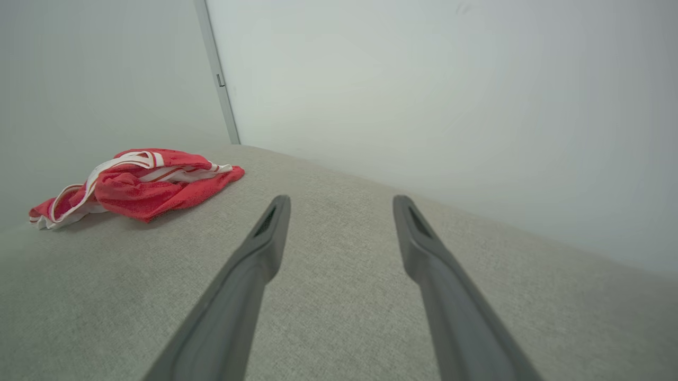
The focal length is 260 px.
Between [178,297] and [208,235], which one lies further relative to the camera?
[208,235]

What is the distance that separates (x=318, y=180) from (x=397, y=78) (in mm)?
247

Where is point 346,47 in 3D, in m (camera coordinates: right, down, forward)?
(0.017, -0.286, 0.523)

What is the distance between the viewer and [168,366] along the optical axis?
0.166 ft

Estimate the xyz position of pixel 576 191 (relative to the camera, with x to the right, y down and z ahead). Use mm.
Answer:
(374, 5, 395)

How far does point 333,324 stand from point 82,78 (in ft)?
2.385

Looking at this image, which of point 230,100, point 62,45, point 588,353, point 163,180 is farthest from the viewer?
point 230,100

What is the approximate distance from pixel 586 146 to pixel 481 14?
9.71 inches

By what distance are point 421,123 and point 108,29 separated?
708 mm

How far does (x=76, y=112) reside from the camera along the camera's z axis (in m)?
0.542

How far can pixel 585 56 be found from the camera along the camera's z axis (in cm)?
32.7

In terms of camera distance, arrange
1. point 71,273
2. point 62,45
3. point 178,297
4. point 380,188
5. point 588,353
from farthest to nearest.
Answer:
point 62,45, point 380,188, point 71,273, point 178,297, point 588,353

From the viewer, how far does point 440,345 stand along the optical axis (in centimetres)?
6.5

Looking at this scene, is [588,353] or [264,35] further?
[264,35]

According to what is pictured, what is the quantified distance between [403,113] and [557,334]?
0.412 meters

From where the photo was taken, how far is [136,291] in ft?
0.800

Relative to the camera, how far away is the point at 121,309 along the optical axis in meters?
0.228

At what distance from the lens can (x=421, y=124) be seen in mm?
498

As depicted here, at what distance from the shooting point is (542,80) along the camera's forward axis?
14.35 inches

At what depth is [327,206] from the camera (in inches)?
14.05

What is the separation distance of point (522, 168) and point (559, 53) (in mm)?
174

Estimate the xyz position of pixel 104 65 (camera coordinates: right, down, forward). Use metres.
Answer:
(-0.524, -0.277, 0.560)

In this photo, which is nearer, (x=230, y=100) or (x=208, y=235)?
(x=208, y=235)
